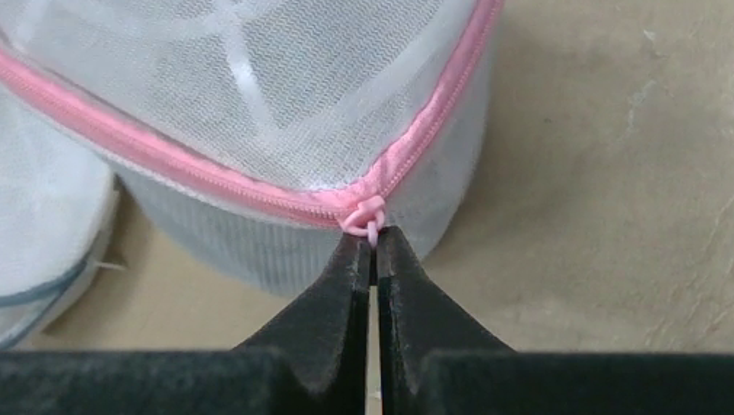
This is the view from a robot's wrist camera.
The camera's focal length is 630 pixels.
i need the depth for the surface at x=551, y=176 around 26 cm
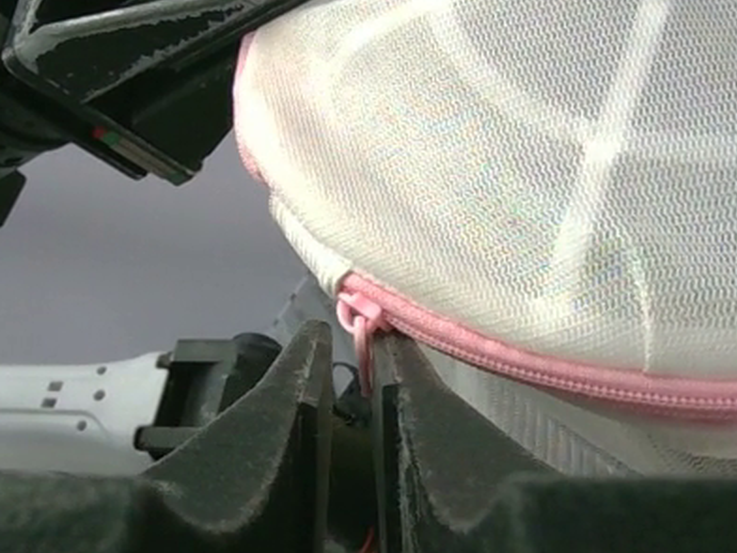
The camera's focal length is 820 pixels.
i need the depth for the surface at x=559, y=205 around 14 cm
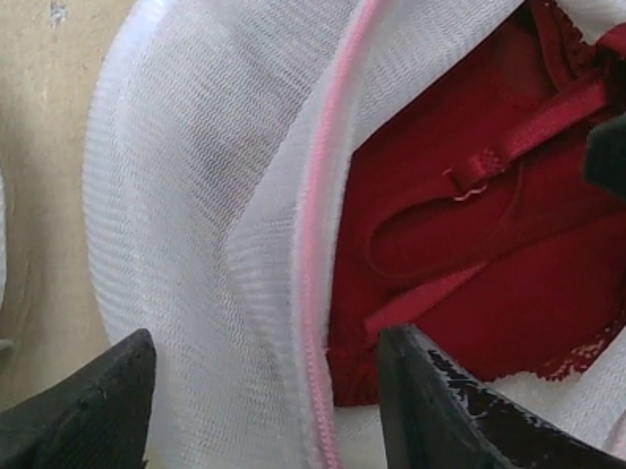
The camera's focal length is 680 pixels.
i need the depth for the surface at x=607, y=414 around 16 cm
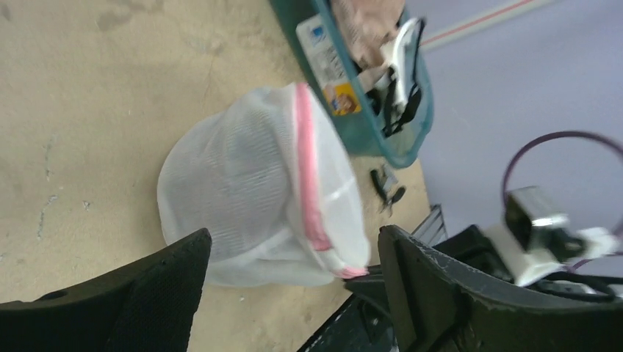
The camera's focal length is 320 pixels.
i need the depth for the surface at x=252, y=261 around 22 cm
